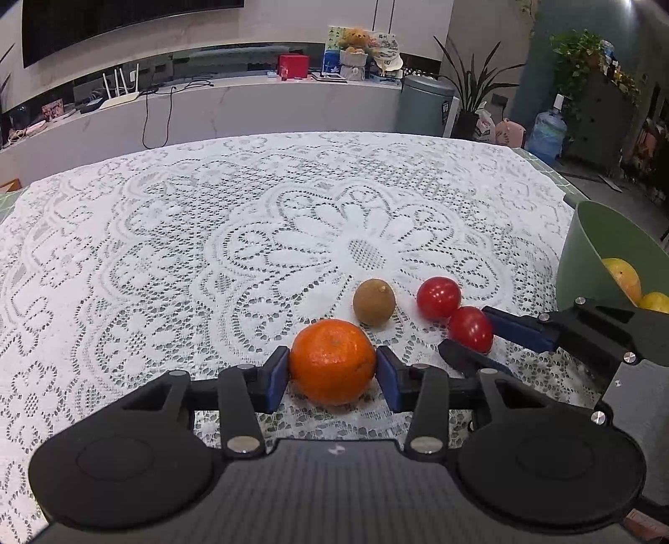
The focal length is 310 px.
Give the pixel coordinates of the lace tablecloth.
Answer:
(209, 234)

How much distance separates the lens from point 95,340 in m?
0.160

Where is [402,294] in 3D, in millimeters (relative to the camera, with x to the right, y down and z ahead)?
(48, 11, 219)

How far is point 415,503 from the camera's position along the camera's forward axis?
0.044m

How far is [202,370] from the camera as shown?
0.529ft

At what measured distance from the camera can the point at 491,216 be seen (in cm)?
31.6

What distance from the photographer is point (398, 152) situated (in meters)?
0.409

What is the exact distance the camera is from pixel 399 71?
140.8 cm

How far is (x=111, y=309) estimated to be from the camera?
0.179m

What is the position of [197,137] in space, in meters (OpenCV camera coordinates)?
(-0.639, -0.657, 1.235)

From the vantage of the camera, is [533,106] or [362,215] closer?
[362,215]

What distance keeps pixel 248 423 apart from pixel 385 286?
0.446ft

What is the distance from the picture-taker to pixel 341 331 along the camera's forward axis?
0.140 m

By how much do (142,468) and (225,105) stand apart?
4.822 ft

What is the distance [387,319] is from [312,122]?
4.683 ft

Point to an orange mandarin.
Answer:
(333, 362)

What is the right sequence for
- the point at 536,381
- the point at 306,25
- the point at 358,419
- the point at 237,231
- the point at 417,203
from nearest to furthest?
1. the point at 358,419
2. the point at 536,381
3. the point at 237,231
4. the point at 417,203
5. the point at 306,25

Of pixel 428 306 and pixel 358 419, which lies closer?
pixel 358 419

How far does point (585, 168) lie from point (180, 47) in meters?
3.285
